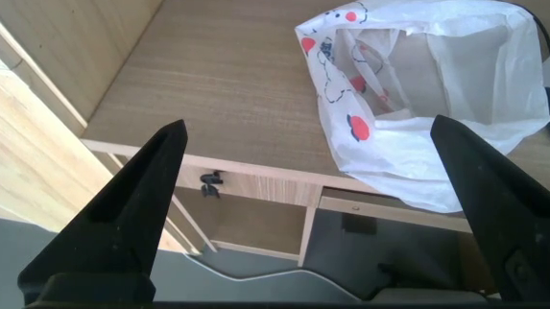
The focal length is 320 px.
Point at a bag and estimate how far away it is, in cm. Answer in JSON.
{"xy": [419, 55], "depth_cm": 48.0}
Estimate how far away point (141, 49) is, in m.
0.50
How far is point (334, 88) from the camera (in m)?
0.34
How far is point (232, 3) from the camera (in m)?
0.56
